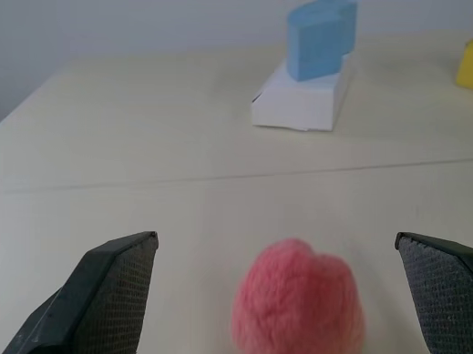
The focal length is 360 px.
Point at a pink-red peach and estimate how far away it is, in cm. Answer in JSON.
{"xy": [298, 314], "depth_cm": 13.4}
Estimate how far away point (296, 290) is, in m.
0.137
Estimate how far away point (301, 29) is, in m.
0.327
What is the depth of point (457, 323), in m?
0.074
